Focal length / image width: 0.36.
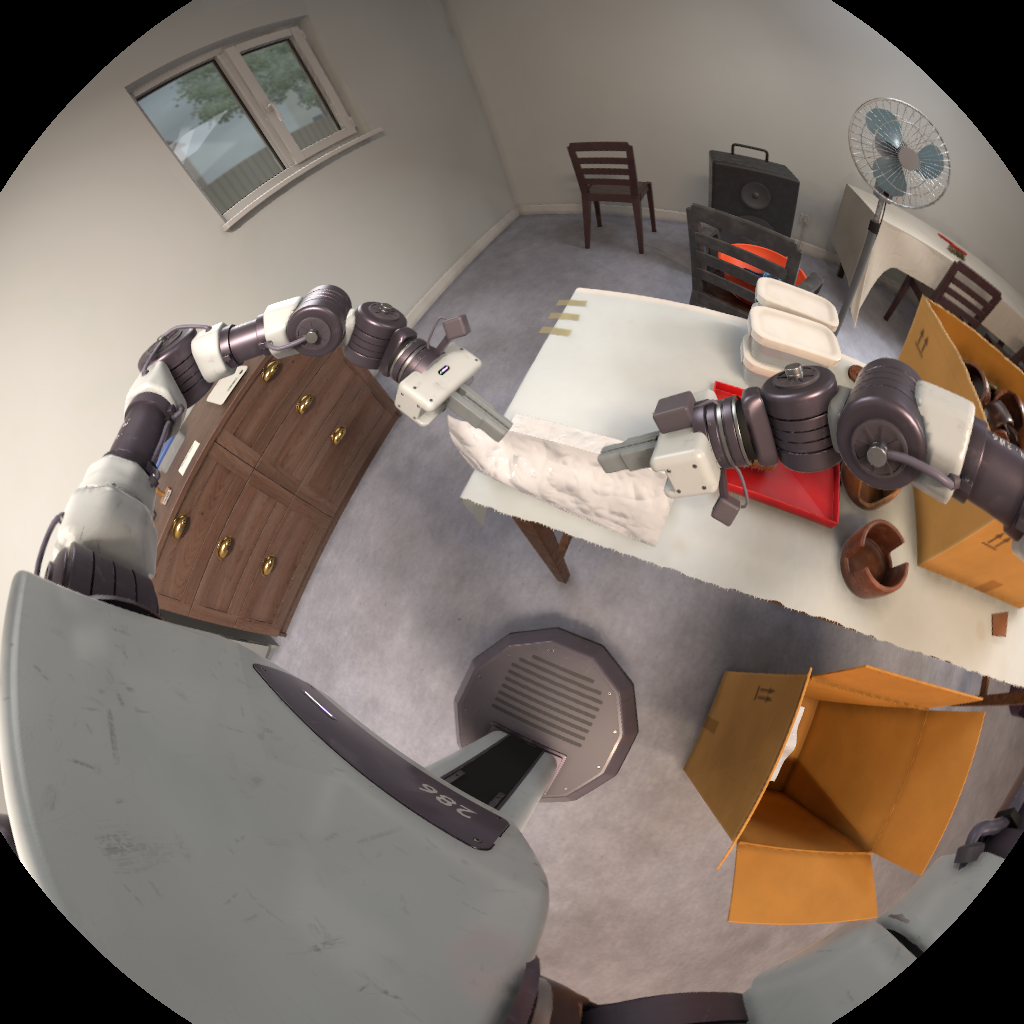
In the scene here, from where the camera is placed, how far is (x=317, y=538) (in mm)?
1496

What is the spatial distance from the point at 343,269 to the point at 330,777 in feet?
7.03

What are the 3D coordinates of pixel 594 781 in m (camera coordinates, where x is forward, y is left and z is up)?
(0.766, -0.220, -0.717)

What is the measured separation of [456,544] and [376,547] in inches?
15.19

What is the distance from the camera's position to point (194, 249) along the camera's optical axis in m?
0.79

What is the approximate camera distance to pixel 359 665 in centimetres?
131.2

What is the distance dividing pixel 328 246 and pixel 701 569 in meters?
2.09

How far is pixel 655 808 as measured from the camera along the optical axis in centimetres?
85.1

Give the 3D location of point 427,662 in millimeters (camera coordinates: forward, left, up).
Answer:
(1254, 315, -562)

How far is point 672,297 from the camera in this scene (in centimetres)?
167.9

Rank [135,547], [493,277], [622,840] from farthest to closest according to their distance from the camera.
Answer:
[493,277]
[622,840]
[135,547]

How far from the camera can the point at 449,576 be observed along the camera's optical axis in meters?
1.37

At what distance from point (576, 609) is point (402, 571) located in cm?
71.2

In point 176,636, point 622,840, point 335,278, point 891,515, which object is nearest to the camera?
point 176,636

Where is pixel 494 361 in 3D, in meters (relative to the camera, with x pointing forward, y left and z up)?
(1.771, 0.091, 0.778)

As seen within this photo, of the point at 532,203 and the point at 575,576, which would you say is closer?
the point at 575,576

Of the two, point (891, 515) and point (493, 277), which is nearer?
point (891, 515)

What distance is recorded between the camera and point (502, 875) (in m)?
0.10

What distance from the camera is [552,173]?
6.761 ft

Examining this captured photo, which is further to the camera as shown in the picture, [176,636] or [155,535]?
[155,535]

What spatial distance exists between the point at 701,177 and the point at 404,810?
10.778 ft

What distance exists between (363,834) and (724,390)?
0.71 meters

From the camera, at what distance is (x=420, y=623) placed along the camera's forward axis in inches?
52.04
